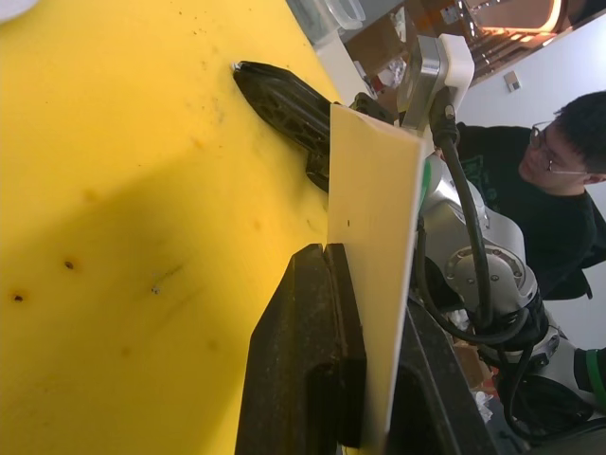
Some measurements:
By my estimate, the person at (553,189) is 85.0 centimetres from the camera.
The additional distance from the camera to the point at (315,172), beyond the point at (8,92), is 14.2 centimetres.
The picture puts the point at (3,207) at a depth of 9.5 centimetres.
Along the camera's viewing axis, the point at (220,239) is 15.8 centimetres out.
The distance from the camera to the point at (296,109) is 22.3 centimetres.
